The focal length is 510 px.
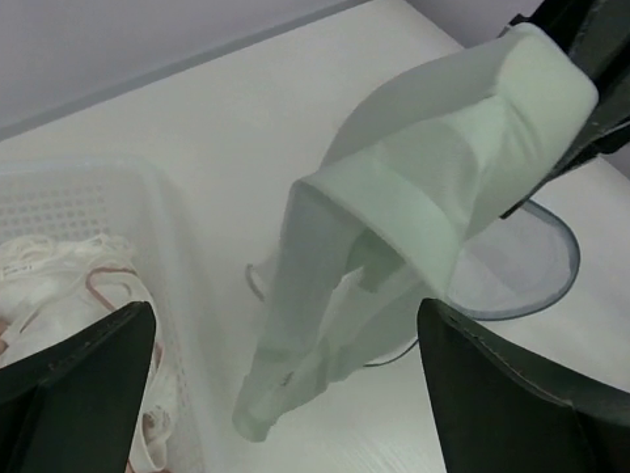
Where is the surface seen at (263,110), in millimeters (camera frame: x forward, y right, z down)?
(707, -71, -173)

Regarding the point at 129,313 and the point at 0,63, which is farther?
the point at 0,63

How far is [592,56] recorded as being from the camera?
19.2 centimetres

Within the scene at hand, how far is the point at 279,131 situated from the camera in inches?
27.21

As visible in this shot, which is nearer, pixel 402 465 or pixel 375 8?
pixel 402 465

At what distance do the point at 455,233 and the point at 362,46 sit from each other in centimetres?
75.6

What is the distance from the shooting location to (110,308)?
0.405 m

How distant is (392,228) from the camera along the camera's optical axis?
139 millimetres

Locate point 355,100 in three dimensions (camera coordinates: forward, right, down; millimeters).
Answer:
(760, 58, -199)

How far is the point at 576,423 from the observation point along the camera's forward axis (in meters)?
0.069

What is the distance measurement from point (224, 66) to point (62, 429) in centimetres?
71.5

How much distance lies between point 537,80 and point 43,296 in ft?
1.389

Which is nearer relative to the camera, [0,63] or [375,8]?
[0,63]

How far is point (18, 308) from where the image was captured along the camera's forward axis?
44.8cm

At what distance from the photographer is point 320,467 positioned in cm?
47.0

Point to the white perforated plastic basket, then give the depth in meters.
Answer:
(38, 189), 0.464 meters

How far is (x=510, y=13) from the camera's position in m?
0.862

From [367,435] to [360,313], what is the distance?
347mm
